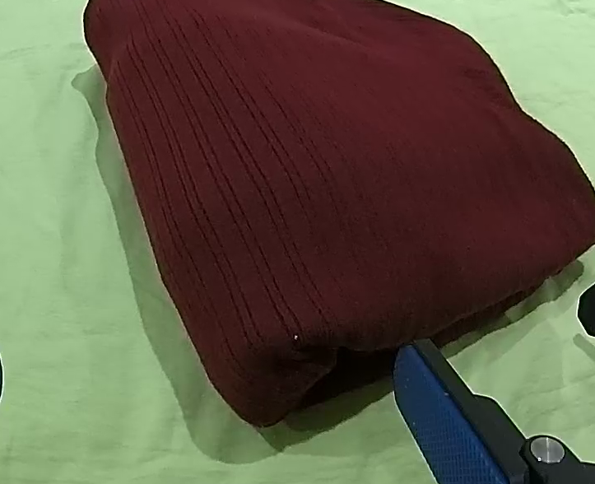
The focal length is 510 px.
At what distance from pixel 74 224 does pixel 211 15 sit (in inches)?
5.14

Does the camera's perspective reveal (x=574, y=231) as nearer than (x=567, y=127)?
Yes

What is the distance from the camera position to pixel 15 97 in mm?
288

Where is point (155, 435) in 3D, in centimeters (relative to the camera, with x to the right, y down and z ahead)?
(-5.4, 7.9, 19.2)

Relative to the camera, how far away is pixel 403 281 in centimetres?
18.2

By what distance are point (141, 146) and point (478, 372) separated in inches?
7.42

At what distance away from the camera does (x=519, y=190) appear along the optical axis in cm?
23.7

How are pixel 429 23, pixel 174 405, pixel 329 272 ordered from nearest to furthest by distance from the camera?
1. pixel 329 272
2. pixel 174 405
3. pixel 429 23

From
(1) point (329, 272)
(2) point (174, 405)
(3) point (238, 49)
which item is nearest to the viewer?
(1) point (329, 272)

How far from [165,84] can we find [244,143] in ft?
0.19

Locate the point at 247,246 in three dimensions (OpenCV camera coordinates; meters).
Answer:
(-0.018, 0.002, 0.179)

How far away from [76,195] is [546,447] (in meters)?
0.25

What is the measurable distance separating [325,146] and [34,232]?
15.4 cm

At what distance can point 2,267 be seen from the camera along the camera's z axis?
0.22 metres

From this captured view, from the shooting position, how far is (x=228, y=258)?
0.587ft

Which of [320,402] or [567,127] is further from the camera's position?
[567,127]

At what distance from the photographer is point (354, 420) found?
206mm

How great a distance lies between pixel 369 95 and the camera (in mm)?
231

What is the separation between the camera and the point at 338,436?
0.20 metres

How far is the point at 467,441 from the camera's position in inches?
3.27

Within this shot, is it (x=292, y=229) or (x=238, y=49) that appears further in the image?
(x=238, y=49)

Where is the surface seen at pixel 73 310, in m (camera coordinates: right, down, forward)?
(-0.101, 0.033, 0.216)

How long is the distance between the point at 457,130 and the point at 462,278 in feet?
0.26
